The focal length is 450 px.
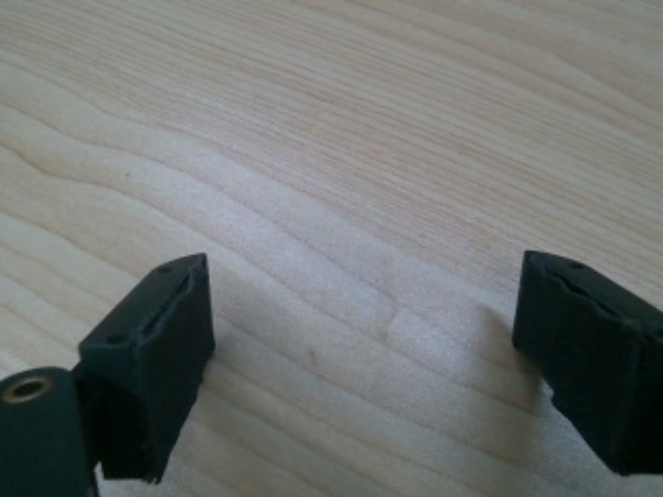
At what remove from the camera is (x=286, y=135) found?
0.452 feet

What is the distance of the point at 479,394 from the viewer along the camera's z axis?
0.100 metres

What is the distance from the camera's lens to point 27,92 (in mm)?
147

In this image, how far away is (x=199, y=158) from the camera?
0.133 meters

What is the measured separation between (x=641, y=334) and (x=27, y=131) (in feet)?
0.542

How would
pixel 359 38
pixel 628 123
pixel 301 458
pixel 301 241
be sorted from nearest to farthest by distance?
pixel 301 458 < pixel 301 241 < pixel 628 123 < pixel 359 38

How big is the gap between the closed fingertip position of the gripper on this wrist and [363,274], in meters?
0.002

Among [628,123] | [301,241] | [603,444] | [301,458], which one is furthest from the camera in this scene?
[628,123]

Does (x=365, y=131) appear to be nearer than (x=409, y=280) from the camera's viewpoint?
No

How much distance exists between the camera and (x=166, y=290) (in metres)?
0.074

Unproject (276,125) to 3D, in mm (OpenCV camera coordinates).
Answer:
(-17, -38, 140)

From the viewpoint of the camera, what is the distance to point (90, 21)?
166mm

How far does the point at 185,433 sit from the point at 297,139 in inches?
3.39

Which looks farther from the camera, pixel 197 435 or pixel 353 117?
pixel 353 117

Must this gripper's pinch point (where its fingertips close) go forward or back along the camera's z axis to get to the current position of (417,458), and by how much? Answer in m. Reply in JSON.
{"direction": "back", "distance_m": 0.019}

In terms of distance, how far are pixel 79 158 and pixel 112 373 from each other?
0.320 feet

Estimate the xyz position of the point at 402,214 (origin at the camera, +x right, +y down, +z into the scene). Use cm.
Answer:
(1.9, -0.9, 12.3)

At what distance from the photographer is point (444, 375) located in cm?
10.2

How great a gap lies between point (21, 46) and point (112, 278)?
107mm

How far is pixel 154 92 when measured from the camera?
147 millimetres

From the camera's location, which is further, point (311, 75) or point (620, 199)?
point (311, 75)

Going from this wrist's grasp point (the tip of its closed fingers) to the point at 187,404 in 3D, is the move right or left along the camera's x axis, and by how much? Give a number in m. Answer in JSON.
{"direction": "left", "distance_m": 0.031}

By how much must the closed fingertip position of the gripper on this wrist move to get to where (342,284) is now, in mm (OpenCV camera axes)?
(-4, 3, 1)

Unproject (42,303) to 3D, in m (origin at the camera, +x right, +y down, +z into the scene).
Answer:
(-0.073, 0.014, 0.111)

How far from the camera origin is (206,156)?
0.439 feet
